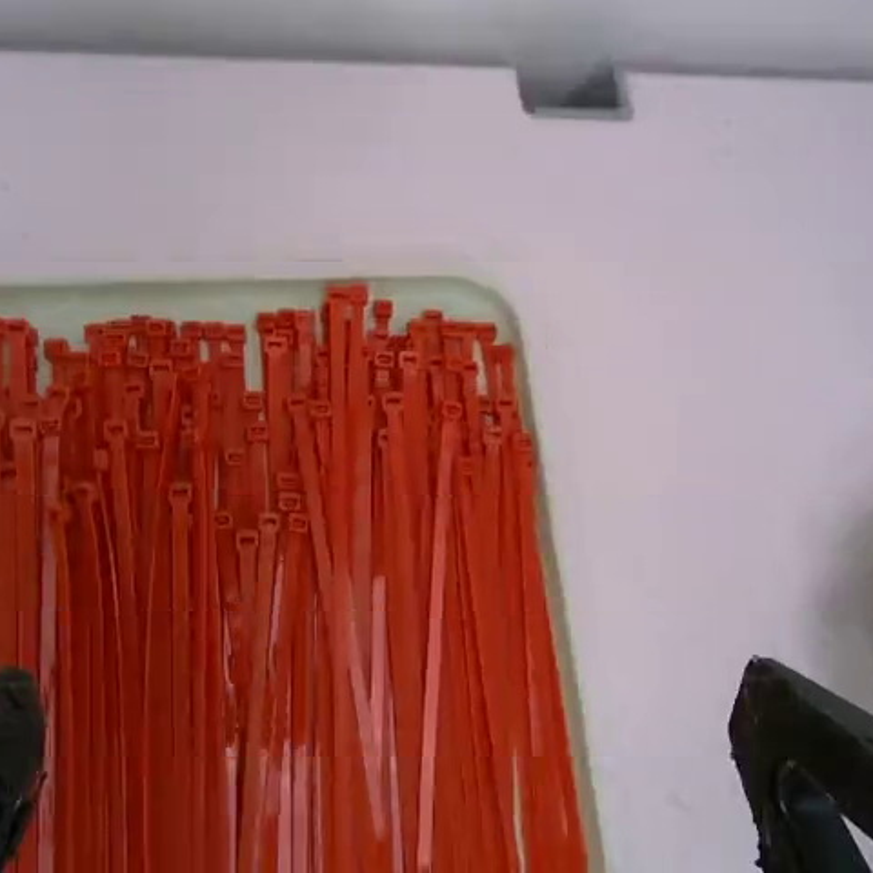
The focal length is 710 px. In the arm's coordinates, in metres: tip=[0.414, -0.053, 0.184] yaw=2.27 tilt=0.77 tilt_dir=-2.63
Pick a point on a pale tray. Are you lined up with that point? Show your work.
Pale tray: pixel (179, 295)
Spot straight below the gripper: (299, 675)
Error right in the picture ≈ -0.058 m
Error up in the picture ≈ 0.159 m
Picture right, in the arm's axes = (cos(yaw), sin(yaw)) = (cos(2.27), sin(2.27)) = (-0.644, 0.765)
Picture up, in the arm's axes = (-sin(yaw), cos(yaw)) = (-0.765, -0.644)
Move = error right * picture right + error up * picture up = -0.058 * (-0.644, 0.765) + 0.159 * (-0.765, -0.644) = (-0.084, -0.147) m
Goal = tip + move = (0.414, -0.053) + (-0.084, -0.147) = (0.330, -0.200) m
Length of the move = sqrt((-0.084)^2 + (-0.147)^2) = 0.169 m
Lined up (within 0.02 m)? 0.169 >= 0.02, so no
